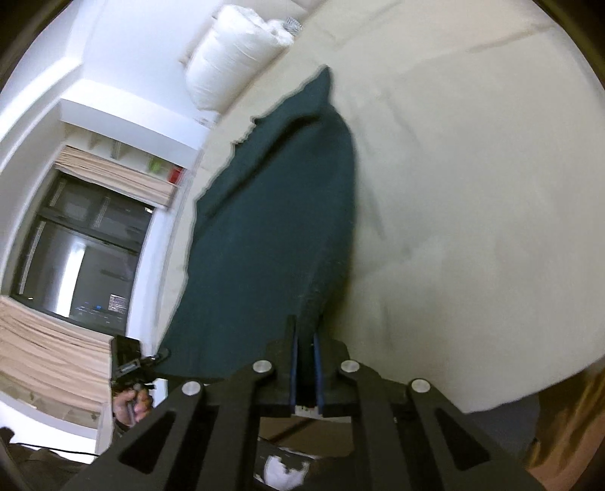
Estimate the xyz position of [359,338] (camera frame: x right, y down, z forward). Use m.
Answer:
(0.039, 0.054, 0.150)

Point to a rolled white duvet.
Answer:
[235,49]

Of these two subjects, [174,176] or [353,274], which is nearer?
[353,274]

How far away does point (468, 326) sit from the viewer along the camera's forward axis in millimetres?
98

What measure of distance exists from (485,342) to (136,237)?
2845 millimetres

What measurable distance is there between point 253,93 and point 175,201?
1848mm

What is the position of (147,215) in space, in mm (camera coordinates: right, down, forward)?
(-1820, -514, 2244)

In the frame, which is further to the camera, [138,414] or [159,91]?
[159,91]

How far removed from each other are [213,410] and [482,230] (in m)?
0.157

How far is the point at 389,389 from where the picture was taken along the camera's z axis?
6.9 centimetres

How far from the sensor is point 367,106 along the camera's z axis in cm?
21.3

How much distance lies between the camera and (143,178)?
2.022 meters

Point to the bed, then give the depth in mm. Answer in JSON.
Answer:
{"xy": [473, 189], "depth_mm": 113}

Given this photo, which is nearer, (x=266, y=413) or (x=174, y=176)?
(x=266, y=413)

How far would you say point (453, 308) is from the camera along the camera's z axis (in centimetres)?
10.8

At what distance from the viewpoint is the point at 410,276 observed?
13.5cm

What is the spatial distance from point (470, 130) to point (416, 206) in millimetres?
78

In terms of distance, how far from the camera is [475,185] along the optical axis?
112mm

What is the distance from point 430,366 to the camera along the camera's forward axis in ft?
0.351

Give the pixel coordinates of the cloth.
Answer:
(272, 227)
